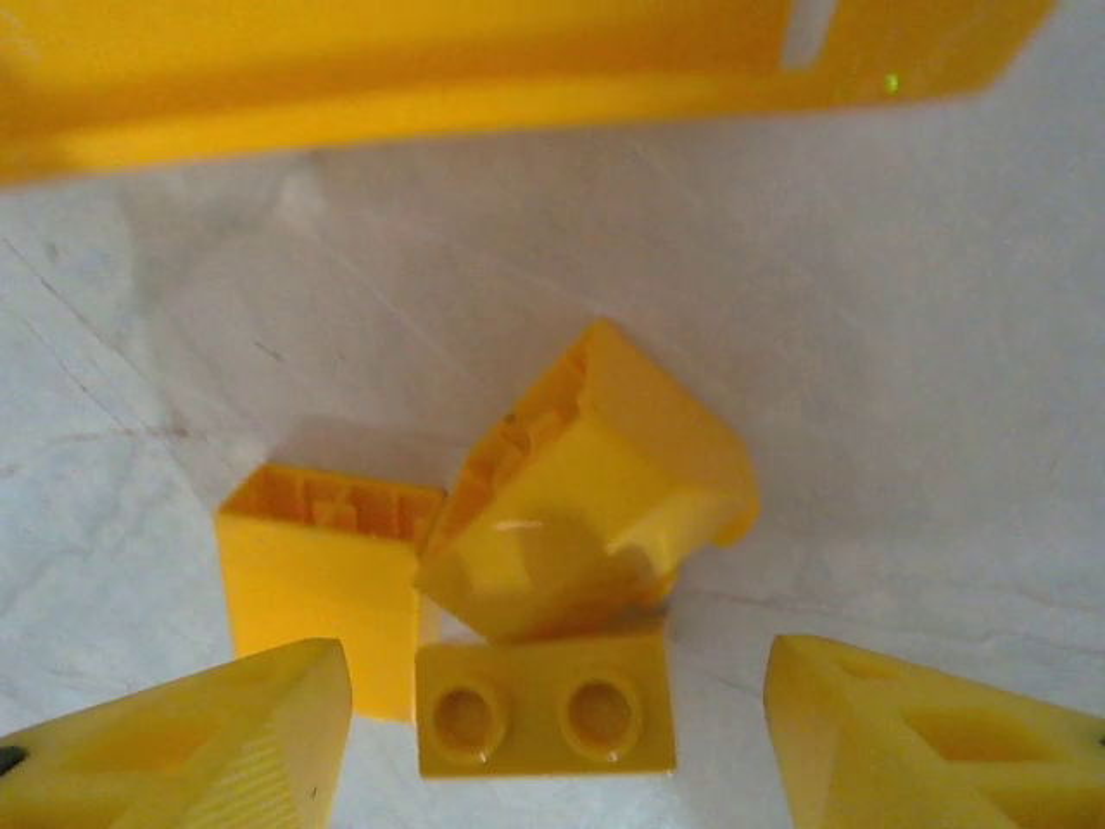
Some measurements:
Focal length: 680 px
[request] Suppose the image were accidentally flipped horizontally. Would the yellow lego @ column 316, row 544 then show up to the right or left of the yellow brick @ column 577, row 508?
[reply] Right.
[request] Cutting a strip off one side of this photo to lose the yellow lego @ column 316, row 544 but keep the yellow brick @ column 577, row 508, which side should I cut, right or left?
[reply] Left.
